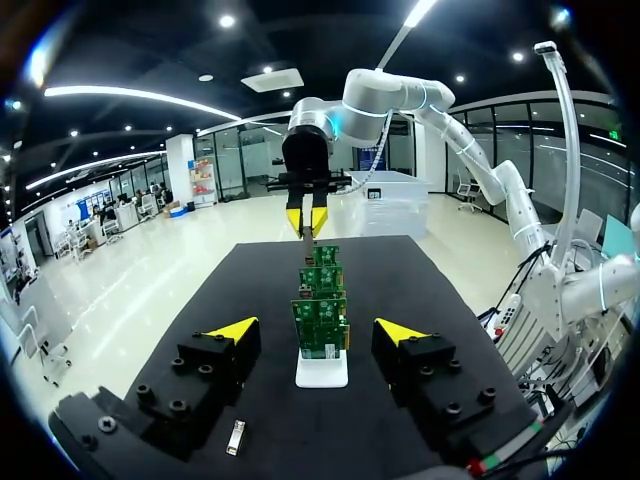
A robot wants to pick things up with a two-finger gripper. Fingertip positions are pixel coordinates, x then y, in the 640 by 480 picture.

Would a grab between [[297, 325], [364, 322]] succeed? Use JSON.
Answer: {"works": false, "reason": "misses"}

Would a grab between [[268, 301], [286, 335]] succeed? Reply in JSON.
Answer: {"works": false, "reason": "misses"}

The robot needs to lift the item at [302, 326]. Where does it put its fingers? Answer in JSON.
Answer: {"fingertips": [[287, 315], [352, 311]]}

